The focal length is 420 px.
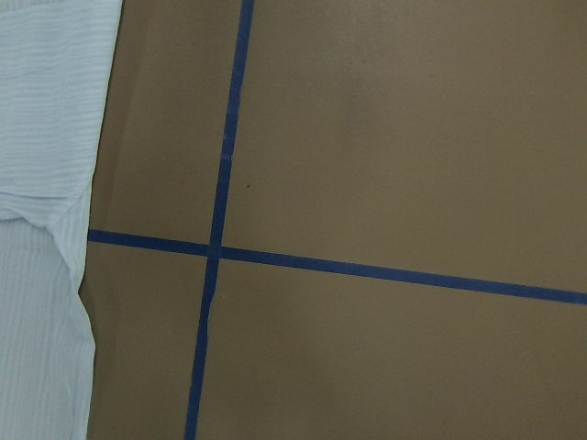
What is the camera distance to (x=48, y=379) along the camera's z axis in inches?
13.73

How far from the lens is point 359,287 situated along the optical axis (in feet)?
1.147

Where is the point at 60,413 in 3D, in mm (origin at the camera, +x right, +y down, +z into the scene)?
(-194, 162, 350)

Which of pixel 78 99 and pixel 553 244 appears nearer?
pixel 78 99

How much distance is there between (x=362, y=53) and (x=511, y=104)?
128mm

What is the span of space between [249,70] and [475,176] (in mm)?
204

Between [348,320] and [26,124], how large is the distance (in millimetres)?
305

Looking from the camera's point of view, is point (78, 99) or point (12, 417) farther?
point (12, 417)

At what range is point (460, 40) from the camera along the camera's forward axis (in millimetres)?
344

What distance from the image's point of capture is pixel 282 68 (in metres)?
0.344

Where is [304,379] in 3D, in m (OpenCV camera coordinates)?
(0.009, 0.134, 0.352)

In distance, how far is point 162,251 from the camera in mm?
348

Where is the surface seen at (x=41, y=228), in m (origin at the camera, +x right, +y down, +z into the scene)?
(-0.204, 0.008, 0.342)

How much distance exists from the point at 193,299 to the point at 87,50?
211 mm

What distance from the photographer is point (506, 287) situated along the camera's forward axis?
1.151 ft

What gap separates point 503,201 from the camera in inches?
13.74

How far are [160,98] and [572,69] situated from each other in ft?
1.107

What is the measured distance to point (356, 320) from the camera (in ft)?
1.150

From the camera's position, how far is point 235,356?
0.350m

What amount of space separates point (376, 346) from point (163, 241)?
19.5cm
